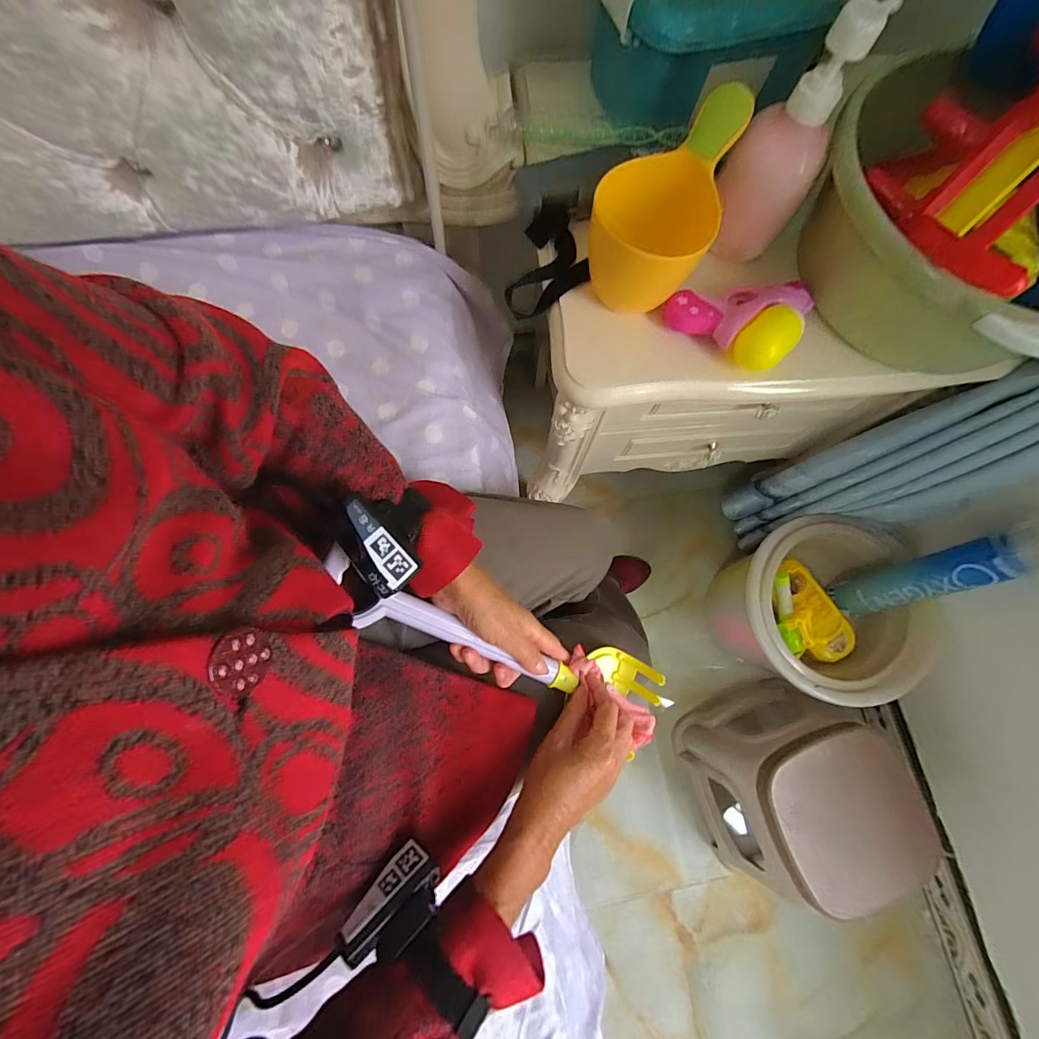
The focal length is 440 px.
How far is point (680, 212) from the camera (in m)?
0.356
